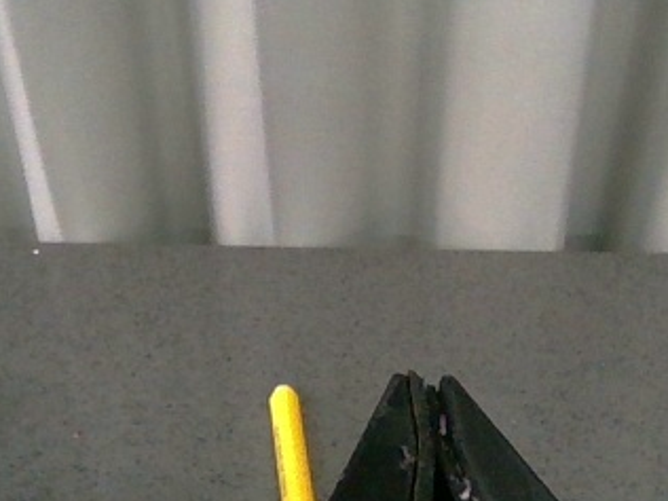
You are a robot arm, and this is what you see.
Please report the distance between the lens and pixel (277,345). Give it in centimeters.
51.7cm

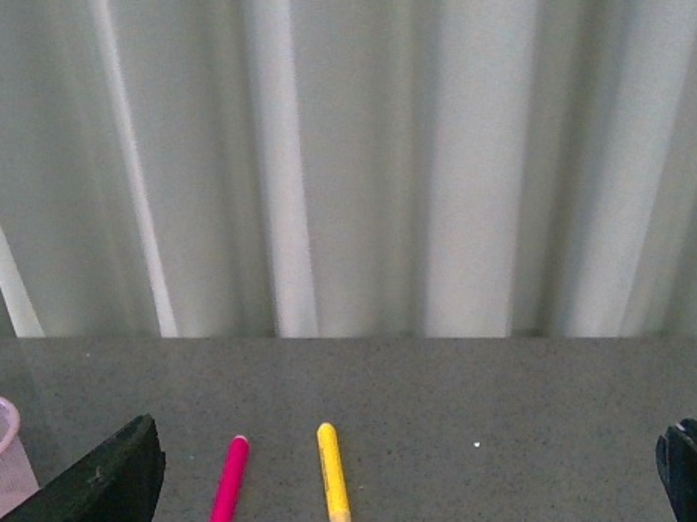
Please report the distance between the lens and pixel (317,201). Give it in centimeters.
58.3cm

